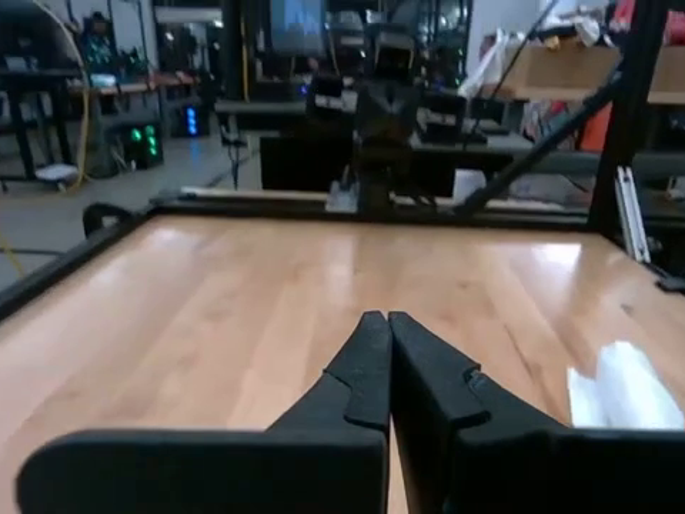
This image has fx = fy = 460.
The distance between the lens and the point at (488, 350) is 0.423 metres.
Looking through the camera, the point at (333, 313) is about 0.485 metres away.
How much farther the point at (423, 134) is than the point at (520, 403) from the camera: 0.523 metres.
